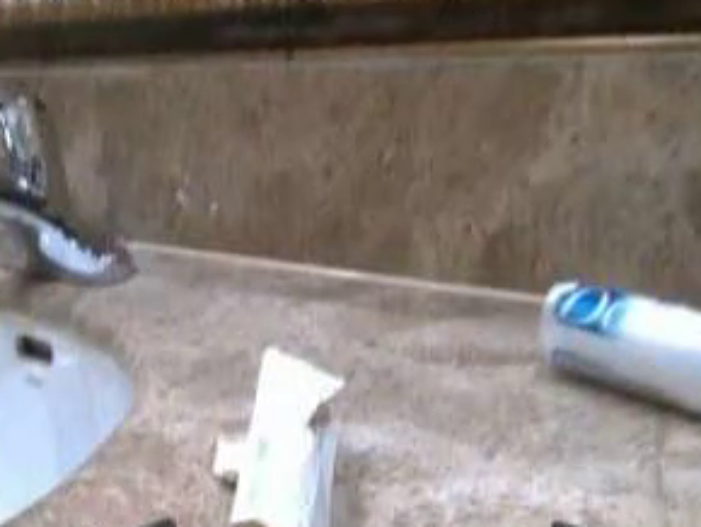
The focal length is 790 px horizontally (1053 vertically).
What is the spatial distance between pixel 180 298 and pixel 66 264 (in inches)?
4.34

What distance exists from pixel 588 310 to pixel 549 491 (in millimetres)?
91

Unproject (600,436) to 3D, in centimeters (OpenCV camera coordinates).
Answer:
(11.8, 6.1, 37.2)

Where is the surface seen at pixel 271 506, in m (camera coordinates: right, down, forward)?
(-0.027, 0.062, 0.263)

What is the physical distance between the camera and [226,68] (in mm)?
607

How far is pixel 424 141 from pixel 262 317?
0.467 feet

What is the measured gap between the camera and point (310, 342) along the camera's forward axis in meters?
0.49

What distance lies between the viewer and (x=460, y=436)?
0.39m

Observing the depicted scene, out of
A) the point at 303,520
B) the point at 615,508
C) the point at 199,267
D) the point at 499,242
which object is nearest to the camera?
the point at 303,520

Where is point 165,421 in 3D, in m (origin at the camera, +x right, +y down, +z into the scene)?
(-0.104, 0.066, 0.433)

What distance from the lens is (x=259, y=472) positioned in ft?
0.92

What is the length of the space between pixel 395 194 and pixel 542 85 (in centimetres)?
11.6

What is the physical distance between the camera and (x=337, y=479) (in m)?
0.37

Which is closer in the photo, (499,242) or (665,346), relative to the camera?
(665,346)

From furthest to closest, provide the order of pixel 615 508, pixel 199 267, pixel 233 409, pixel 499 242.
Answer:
pixel 199 267 → pixel 499 242 → pixel 233 409 → pixel 615 508

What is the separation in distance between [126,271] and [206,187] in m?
0.08

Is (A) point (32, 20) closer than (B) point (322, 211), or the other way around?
(B) point (322, 211)

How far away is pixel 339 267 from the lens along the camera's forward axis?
1.912 ft

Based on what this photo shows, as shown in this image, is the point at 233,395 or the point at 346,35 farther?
the point at 346,35

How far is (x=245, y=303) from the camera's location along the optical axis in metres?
0.56

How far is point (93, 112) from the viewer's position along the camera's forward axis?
2.248 ft

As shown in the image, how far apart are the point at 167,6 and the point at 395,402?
0.34 m

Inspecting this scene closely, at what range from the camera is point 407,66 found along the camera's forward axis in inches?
20.96
